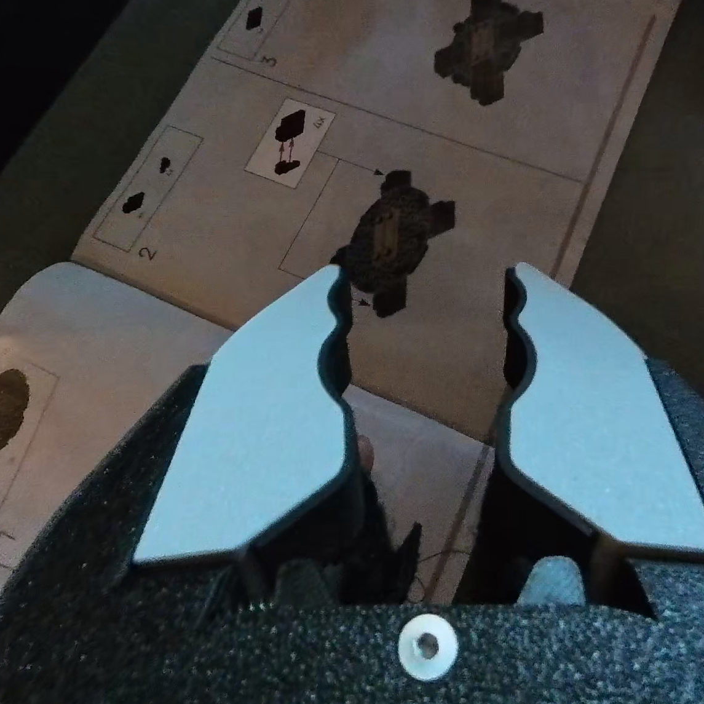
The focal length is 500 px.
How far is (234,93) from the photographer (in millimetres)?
207

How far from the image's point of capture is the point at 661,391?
7.9 centimetres

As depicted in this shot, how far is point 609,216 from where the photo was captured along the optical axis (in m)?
0.162

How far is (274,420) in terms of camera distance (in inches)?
3.37

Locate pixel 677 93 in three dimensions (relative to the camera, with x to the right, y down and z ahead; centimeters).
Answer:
(12.6, -10.0, 16.4)

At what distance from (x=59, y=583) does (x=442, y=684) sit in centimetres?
4.7

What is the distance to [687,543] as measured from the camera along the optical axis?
0.059 m

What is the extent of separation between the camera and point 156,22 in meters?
0.223

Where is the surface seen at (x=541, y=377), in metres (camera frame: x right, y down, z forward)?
(0.034, 0.004, 0.085)

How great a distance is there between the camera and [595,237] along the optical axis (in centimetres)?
16.2

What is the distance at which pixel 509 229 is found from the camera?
6.69 inches

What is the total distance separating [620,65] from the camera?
0.563ft

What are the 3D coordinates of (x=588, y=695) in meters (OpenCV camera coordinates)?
(0.023, 0.032, 0.047)
